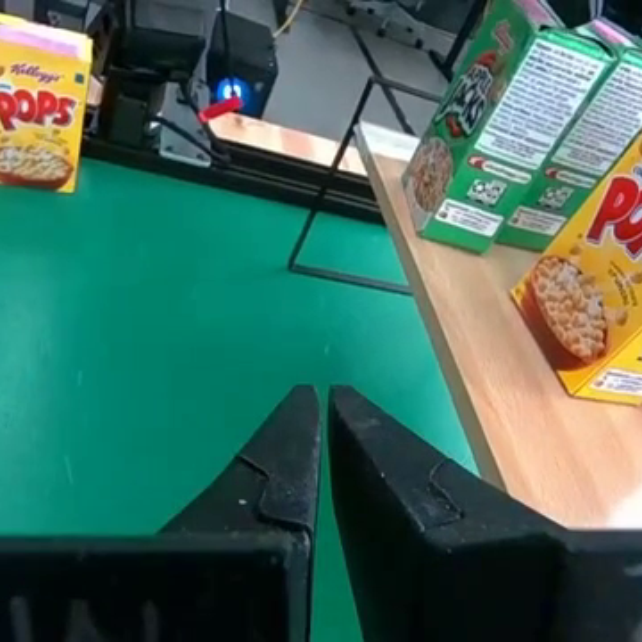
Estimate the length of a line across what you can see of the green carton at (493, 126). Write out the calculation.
Actual span: about 6.8 cm
Edge pixels: (446, 95), (544, 160)
Span in pixels = sqrt((544 - 446)^2 + (160 - 95)^2) = 118 px
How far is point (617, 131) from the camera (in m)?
0.308
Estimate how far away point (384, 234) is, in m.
0.627
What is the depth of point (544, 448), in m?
0.238
